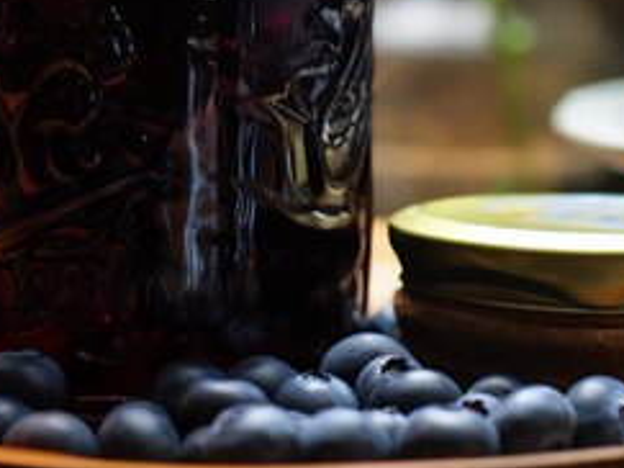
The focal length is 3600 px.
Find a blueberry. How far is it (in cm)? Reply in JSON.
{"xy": [448, 433], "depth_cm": 58.0}
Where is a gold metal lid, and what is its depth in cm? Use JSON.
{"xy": [584, 250], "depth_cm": 60.9}
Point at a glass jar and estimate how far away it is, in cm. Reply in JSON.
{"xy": [139, 27], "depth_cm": 62.0}
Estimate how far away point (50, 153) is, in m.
0.624
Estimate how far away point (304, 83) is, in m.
0.635
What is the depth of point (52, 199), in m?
0.624
